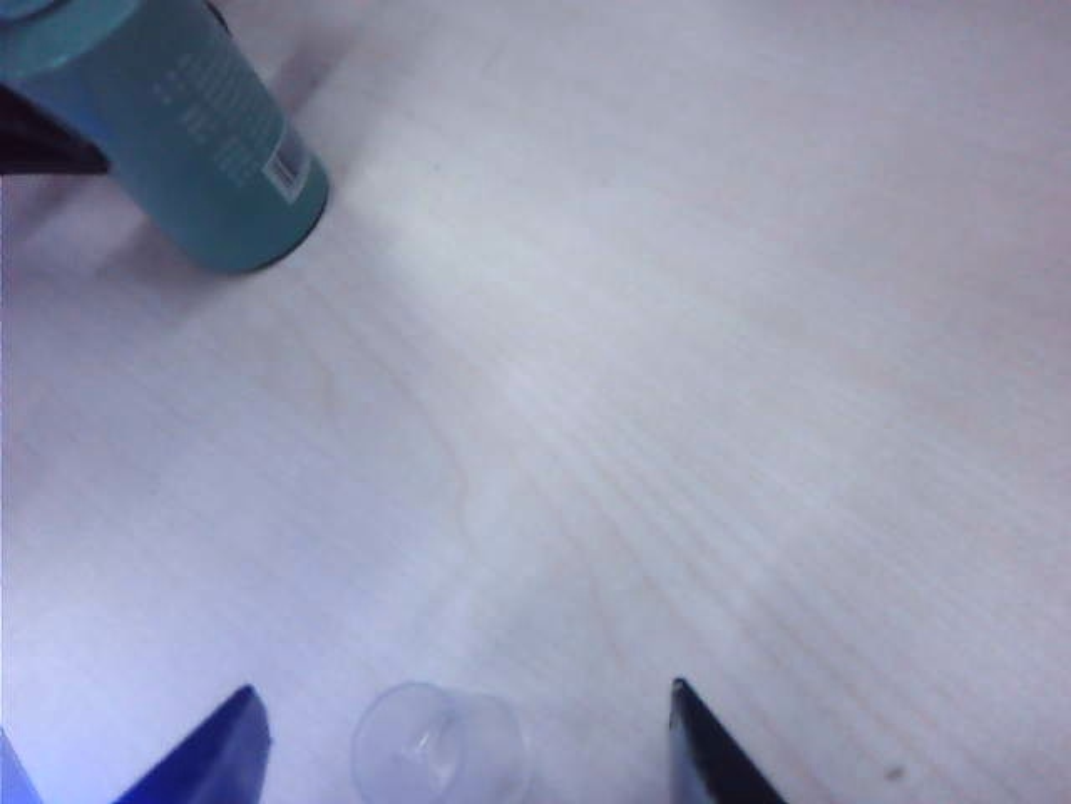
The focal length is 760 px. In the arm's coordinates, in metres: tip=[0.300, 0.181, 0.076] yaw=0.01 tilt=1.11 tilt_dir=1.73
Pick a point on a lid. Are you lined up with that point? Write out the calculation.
Lid: at (437, 744)
Going straight down, the gripper lands at: (571, 745)
Offset right in the image ≈ -0.026 m
Offset up in the image ≈ 0.001 m
Image right, in the arm's axes = (cos(yaw), sin(yaw)) = (cos(0.01), sin(0.01)) = (1.000, 0.010)
Image up, in the arm's axes = (-sin(yaw), cos(yaw)) = (-0.010, 1.000)
Move = offset right * image right + offset up * image up = -0.026 * (1.000, 0.010) + 0.001 * (-0.010, 1.000) = (-0.026, 0.001) m
New position = tip + move = (0.300, 0.181) + (-0.026, 0.001) = (0.274, 0.182) m
Length of the move = sqrt((-0.026)^2 + 0.001^2) = 0.026 m
Lined up (within 0.02 m)? 0.026 >= 0.02, so no
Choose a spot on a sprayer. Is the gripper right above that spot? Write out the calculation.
Sprayer: at (203, 143)
Going straight down, the gripper lands at: (571, 745)
Offset right in the image ≈ -0.076 m
Offset up in the image ≈ 0.123 m
Image right, in the arm's axes = (cos(yaw), sin(yaw)) = (cos(0.01), sin(0.01)) = (1.000, 0.010)
Image up, in the arm's axes = (-sin(yaw), cos(yaw)) = (-0.010, 1.000)
Move = offset right * image right + offset up * image up = -0.076 * (1.000, 0.010) + 0.123 * (-0.010, 1.000) = (-0.077, 0.122) m
New position = tip + move = (0.300, 0.181) + (-0.077, 0.122) = (0.223, 0.303) m
Length of the move = sqrt((-0.077)^2 + 0.122^2) = 0.144 m
Lined up (within 0.02 m)? 0.144 >= 0.02, so no
